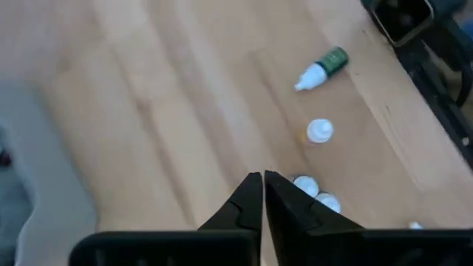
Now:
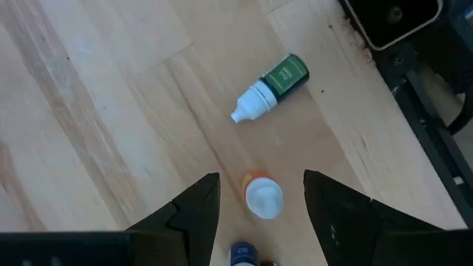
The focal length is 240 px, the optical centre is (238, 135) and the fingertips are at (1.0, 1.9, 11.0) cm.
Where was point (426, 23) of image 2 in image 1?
[425, 23]
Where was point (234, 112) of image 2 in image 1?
[297, 84]
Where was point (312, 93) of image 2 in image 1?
[350, 75]
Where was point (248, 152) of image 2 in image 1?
[305, 111]
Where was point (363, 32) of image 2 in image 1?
[386, 34]
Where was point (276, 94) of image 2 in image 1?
[326, 72]
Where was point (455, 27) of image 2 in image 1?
[447, 27]
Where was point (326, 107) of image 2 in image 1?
[360, 84]
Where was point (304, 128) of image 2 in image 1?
[344, 97]
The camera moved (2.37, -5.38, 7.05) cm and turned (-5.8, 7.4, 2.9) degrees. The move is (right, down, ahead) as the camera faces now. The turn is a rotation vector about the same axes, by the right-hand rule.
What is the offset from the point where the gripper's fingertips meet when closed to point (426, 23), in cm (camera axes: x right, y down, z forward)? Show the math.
Match in image 1: (425, 23)
Lens distortion: small
Corrected for the turn = (425, 23) rotated by (5.8, -7.4, -2.9) degrees = (382, -5)
Shift in x = 382 - 426 = -44 px
Pixels from centre = 382 - 238 = 144 px
Depth = (focal length · move right - pixels from centre · move ahead) / shift = (240 · 2.37 - 144 · 7.05) / (-44) = (568.8 - 1015.2) / (-44) = -446.4 / (-44) = 10.1 cm
Right of the camera = (x - centre x) · depth / focal length = (426 - 238) · 10.1 / 240 = 7.9 cm
Down from the camera = (y - centre y) · depth / focal length = (23 - 135) · 10.1 / 240 = -4.7 cm
Offset = (right, down, depth) - fingertips = (7.9, -4.7, 10.1) - (1.0, 1.9, 11.0) = (6.9, -6.6, -0.9) cm
Between the fingers? no
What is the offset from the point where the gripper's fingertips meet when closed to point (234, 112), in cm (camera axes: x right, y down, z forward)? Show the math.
Match in image 1: (297, 84)
Lens distortion: small
Corrected for the turn = (297, 84) rotated by (5.8, -7.4, -2.9) degrees = (263, 57)
Shift in y = 57 - 112 = -55 px
Pixels from centre = 57 - 135 = -78 px
Depth = (focal length · move down - pixels from centre · move ahead) / shift = (240 · (-5.38) - (-78) · 7.05) / (-55) = (-1291.2 - (-549.9)) / (-55) = -741.3 / (-55) = 13.5 cm
Right of the camera = (x - centre x) · depth / focal length = (234 - 238) · 13.5 / 240 = -0.2 cm
Down from the camera = (y - centre y) · depth / focal length = (112 - 135) · 13.5 / 240 = -1.3 cm
Offset = (right, down, depth) - fingertips = (-0.2, -1.3, 13.5) - (1.0, 1.9, 11.0) = (-1.2, -3.2, 2.5) cm
Between the fingers? no
